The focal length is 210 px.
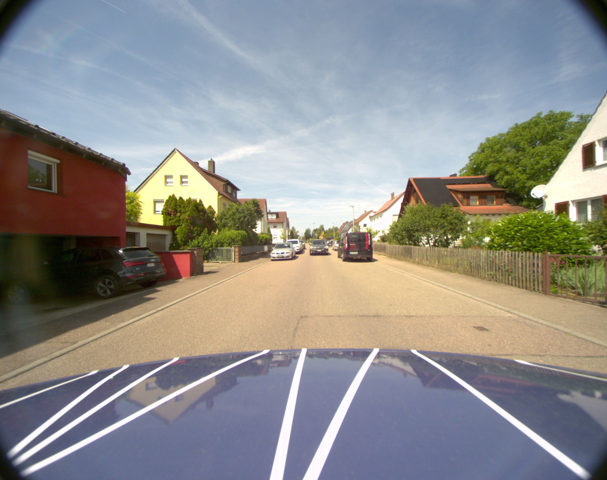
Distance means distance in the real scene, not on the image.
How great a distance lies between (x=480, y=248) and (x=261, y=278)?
10.0m

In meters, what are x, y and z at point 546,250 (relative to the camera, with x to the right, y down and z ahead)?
(6.82, 0.24, 6.01)

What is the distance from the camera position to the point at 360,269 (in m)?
11.4

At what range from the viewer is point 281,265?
14438 mm

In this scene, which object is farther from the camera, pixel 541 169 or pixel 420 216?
pixel 541 169

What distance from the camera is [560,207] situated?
1175 cm

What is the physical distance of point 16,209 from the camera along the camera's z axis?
237 inches

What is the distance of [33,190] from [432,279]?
1363 centimetres

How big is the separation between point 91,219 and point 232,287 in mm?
5992

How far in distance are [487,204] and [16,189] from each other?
111 feet

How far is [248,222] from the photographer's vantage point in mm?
18729

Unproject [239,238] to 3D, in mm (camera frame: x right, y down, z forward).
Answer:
(-4933, -255, 16091)

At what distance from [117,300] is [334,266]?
390 inches

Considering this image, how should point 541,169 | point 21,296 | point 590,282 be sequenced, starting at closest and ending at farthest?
point 590,282 → point 21,296 → point 541,169

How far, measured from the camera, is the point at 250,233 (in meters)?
19.1

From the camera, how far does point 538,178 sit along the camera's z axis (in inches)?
892

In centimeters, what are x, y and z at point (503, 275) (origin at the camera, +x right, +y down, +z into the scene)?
(603, 101, 646)

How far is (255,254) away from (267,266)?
5.62 meters

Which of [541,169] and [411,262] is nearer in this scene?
[411,262]

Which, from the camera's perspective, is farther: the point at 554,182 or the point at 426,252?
the point at 554,182

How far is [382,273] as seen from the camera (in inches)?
393

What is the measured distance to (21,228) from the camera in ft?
20.1

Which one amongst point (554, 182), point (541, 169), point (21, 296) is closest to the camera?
point (21, 296)
